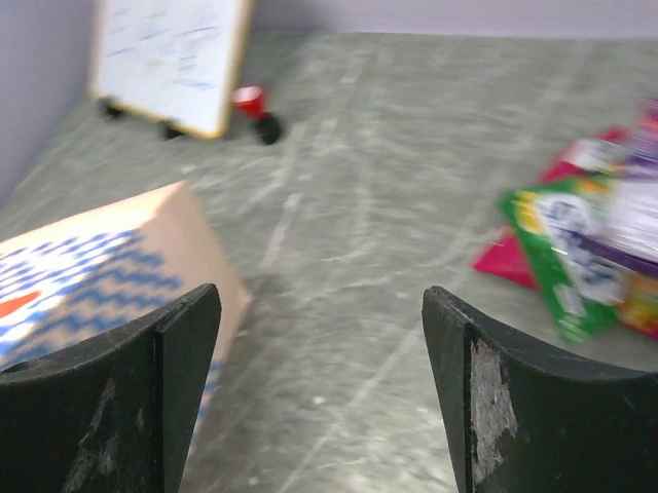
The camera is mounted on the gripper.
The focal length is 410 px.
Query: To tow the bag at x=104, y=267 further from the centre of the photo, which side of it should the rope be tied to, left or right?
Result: Left.
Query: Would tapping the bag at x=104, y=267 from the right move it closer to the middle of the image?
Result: No.
